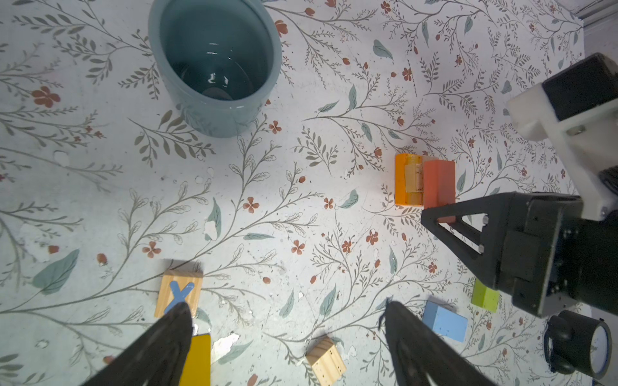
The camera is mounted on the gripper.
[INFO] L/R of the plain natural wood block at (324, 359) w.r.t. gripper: Right
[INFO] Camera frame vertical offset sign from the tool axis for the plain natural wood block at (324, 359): Down
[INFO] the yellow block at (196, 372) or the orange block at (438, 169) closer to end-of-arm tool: The yellow block
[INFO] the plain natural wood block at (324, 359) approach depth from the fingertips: 5.9 cm
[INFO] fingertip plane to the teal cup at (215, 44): 15.2 cm
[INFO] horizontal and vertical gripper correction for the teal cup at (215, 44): Left by 6.0 cm, up by 10.8 cm
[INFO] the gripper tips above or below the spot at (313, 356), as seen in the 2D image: Above
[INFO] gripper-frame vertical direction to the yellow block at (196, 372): Down
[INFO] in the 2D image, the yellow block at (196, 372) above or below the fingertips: Below
